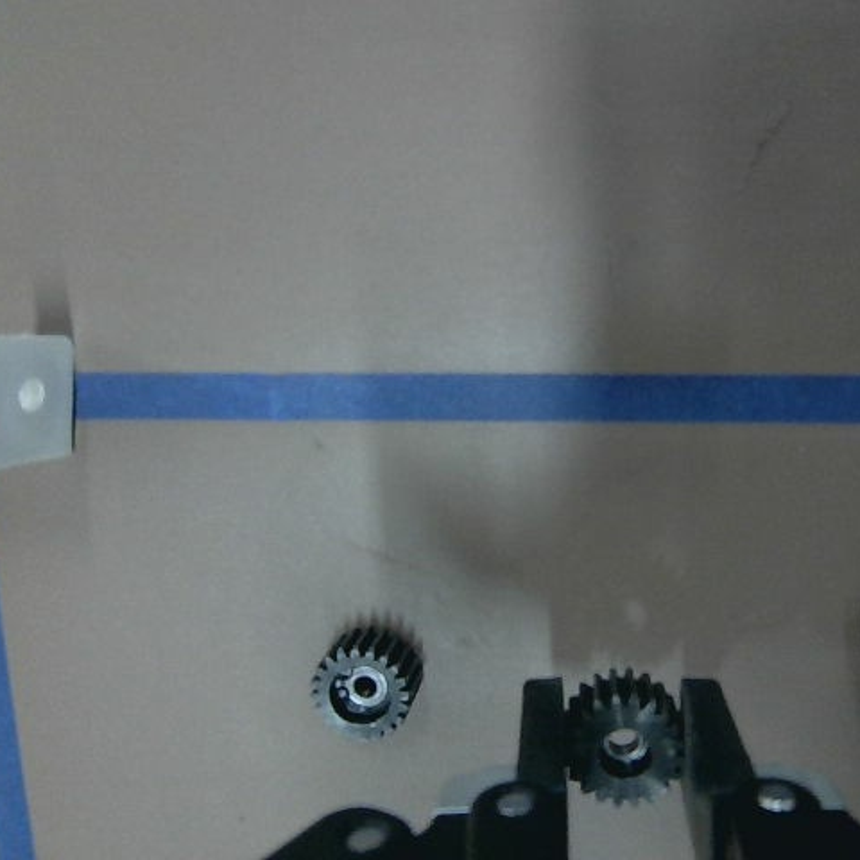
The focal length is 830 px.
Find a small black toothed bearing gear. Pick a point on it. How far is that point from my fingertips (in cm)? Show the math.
Where the fingertips would meet: pixel (621, 731), depth ≈ 16.0 cm
Small black toothed bearing gear: pixel (366, 681), depth ≈ 18.0 cm
Forward = object depth − fingertip depth = 18.0 − 16.0 = 2.0 cm
Right of the fingertips ≈ -5.4 cm
Down from the fingertips ≈ -0.4 cm
Distance = √(forward² + right² + down²) = √(2.0² + (-5.4)² + (-0.4)²) = 5.8 cm
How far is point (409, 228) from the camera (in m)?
0.166
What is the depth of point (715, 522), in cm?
17.5
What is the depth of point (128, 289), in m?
0.171
